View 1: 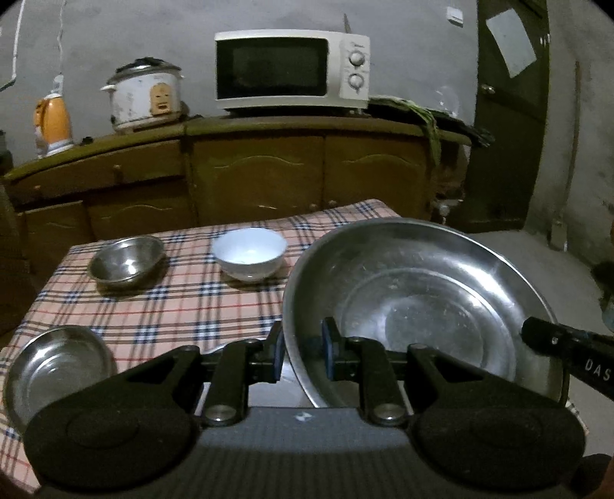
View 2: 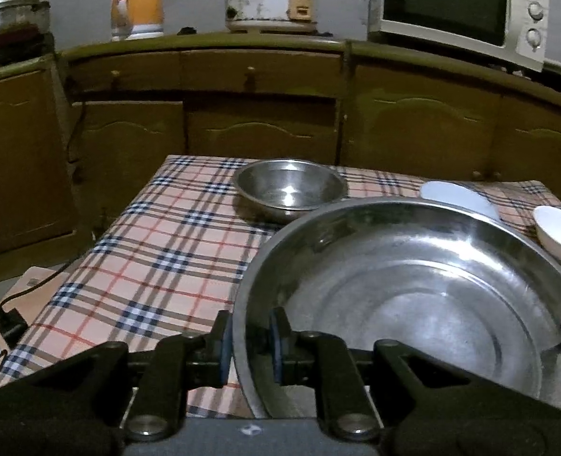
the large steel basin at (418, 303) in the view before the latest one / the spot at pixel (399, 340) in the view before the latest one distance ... 3.8 centimeters
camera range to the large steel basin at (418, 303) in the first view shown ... 20.3 centimeters
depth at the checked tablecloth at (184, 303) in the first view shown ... 44.2 centimeters
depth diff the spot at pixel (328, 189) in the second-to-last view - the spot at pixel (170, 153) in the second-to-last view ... 15.2 centimeters
